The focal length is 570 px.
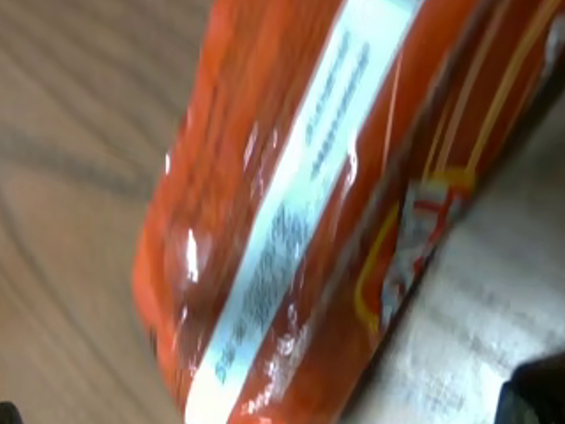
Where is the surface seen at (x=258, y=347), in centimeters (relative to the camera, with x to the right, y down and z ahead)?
(-0.4, 2.4, 10.0)

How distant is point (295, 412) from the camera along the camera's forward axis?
0.338ft

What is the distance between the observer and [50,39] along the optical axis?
0.15 metres

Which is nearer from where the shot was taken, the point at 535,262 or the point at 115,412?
the point at 535,262

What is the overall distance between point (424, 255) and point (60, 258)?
13.0cm

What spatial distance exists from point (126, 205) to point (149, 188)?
12 mm

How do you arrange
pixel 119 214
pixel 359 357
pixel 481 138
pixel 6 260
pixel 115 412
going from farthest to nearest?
1. pixel 6 260
2. pixel 115 412
3. pixel 119 214
4. pixel 359 357
5. pixel 481 138

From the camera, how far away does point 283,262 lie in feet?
0.30

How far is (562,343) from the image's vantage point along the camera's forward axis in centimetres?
8.6

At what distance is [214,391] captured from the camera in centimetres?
10.9

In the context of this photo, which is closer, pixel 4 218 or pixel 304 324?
pixel 304 324

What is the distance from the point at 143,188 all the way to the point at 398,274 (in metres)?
0.08

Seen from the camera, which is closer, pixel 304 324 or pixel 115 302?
pixel 304 324

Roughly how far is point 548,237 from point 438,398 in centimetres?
3.6

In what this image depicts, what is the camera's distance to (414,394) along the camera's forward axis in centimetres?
10.5

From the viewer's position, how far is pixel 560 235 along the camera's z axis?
0.08 m

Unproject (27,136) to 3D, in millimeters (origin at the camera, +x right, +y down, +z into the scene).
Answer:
(-79, -23, 174)

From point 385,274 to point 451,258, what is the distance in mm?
13

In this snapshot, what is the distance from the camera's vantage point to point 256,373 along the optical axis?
0.10m

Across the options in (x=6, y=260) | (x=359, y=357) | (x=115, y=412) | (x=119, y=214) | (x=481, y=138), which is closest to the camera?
(x=481, y=138)

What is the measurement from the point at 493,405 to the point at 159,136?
0.09 meters

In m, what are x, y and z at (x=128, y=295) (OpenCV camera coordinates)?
(-0.044, 0.024, 0.159)

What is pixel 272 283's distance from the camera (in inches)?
3.67
